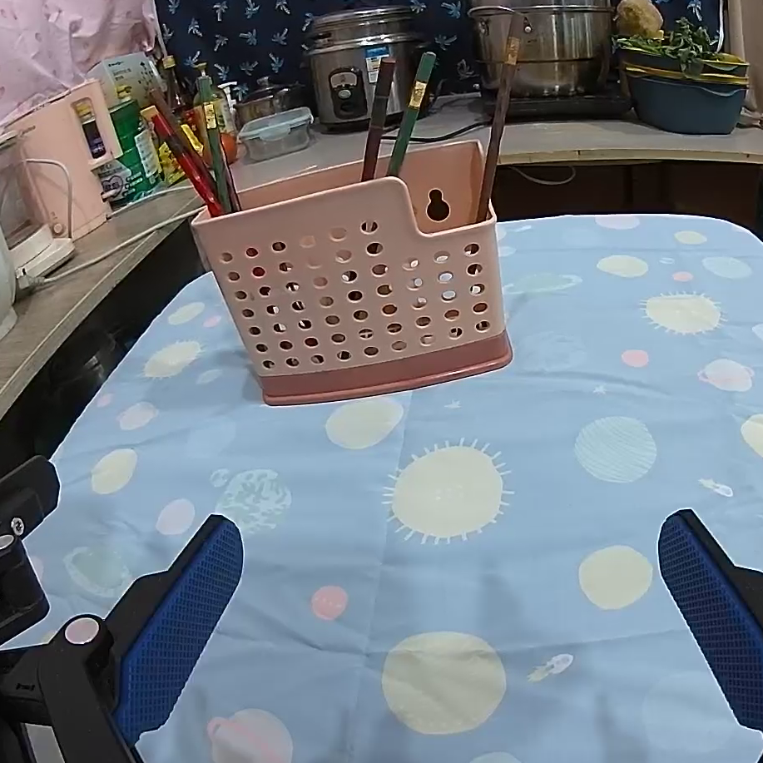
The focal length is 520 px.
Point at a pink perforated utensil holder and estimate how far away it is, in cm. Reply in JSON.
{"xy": [357, 289], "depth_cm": 31.2}
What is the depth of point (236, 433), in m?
0.34
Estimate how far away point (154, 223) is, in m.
0.61
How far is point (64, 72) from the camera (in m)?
0.73
